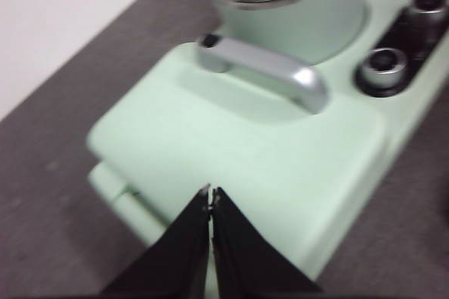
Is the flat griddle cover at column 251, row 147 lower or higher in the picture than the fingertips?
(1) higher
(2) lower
(1) higher
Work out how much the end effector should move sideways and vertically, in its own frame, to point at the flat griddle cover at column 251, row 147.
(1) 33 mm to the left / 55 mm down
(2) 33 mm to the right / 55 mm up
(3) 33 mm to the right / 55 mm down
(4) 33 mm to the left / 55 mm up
(3) 33 mm to the right / 55 mm down
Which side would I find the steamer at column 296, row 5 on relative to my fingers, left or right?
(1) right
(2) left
(1) right
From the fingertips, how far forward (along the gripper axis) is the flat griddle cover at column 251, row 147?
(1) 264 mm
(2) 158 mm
(2) 158 mm
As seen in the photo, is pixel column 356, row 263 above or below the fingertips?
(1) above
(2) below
(2) below
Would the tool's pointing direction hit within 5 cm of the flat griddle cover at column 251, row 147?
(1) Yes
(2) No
(2) No
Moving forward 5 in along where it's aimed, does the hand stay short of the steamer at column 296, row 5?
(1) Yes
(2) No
(1) Yes
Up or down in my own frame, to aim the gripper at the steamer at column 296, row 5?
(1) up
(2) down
(1) up
